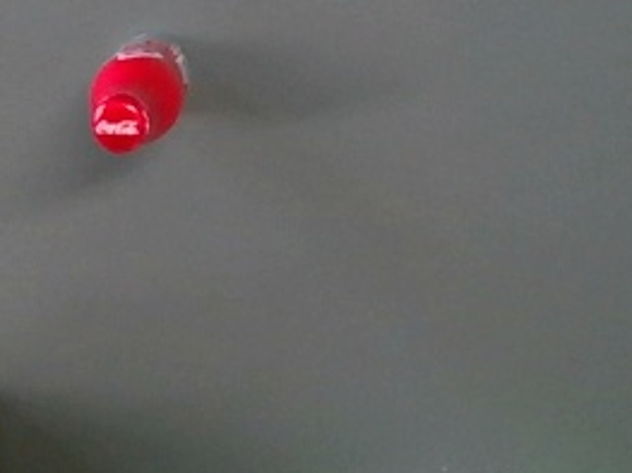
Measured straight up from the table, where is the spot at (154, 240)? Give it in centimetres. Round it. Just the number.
0
